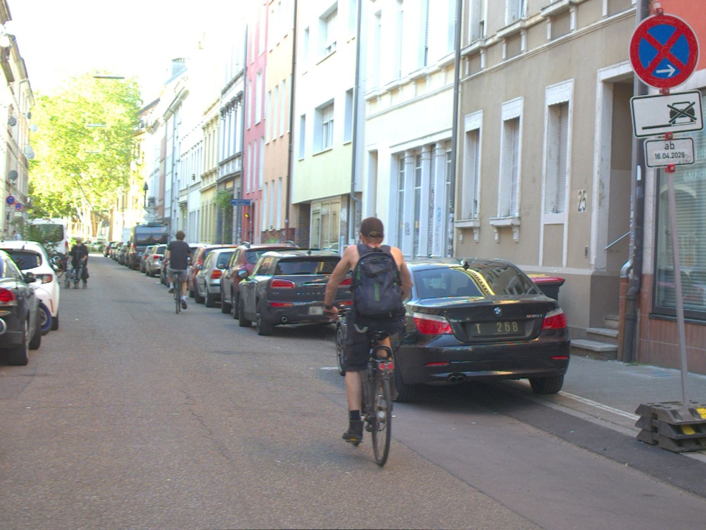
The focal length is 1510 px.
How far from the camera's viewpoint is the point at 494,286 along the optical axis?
49.8 ft

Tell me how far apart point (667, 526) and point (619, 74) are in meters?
12.7

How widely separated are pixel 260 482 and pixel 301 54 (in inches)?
1676

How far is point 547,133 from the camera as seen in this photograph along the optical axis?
2436 cm

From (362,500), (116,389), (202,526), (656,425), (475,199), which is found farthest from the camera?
(475,199)

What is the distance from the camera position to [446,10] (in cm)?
3165

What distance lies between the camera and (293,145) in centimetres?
5286

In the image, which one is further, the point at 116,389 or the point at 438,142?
the point at 438,142

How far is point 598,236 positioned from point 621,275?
2.43 feet

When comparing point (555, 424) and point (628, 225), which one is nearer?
point (555, 424)

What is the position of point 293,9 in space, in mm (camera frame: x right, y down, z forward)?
(-2169, -9241, 54964)

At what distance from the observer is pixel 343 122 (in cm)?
4457

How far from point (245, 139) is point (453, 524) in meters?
63.1

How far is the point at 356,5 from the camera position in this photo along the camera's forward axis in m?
41.3

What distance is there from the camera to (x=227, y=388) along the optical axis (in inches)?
639

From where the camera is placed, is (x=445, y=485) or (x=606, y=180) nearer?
(x=445, y=485)

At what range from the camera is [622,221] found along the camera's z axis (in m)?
21.3

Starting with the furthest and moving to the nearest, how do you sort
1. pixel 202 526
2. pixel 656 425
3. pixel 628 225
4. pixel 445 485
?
pixel 628 225, pixel 656 425, pixel 445 485, pixel 202 526

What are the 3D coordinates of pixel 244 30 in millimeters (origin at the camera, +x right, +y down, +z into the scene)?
(-5337, -11470, 74402)

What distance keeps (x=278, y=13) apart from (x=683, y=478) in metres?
52.1

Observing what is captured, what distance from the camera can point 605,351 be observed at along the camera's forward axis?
1999 centimetres

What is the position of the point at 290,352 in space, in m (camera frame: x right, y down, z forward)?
(-0.94, 1.29, 22.52)

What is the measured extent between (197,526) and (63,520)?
799 millimetres
